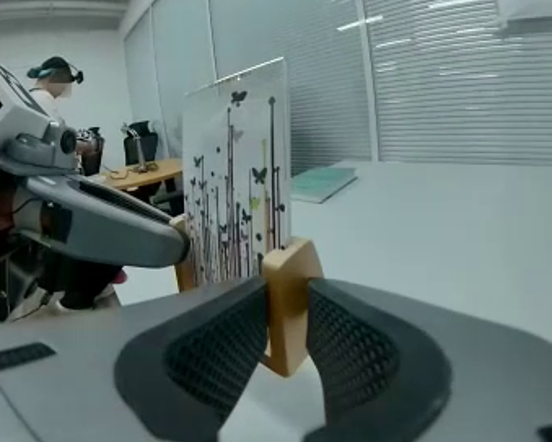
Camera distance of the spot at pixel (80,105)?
261.2 centimetres, roughly.
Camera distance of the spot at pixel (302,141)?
128.8 centimetres, roughly.
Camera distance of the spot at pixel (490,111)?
63.1 centimetres, roughly.
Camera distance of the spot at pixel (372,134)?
97.3 centimetres, roughly.
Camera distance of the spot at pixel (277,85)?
9.7 centimetres, roughly.
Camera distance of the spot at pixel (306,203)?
68.6 centimetres, roughly.
